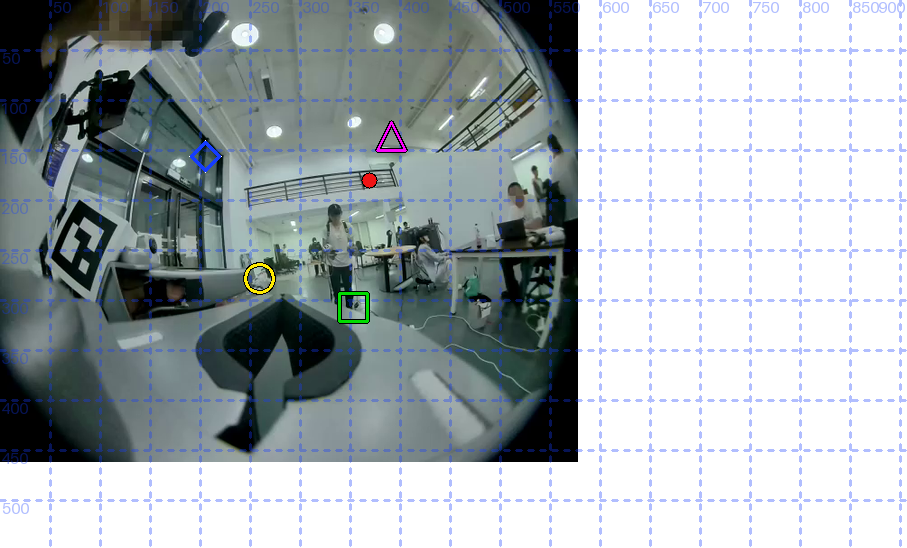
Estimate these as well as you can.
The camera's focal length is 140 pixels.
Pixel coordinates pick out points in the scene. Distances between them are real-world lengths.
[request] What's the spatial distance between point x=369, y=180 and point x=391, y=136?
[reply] That's roughly 2.80 m.
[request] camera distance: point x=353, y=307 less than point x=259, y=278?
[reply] yes
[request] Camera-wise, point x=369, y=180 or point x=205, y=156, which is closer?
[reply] Point x=205, y=156, it seems.
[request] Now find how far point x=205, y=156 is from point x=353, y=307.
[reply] Somewhere around 4.82 m.
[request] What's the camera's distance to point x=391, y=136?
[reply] It's about 4.71 m away.
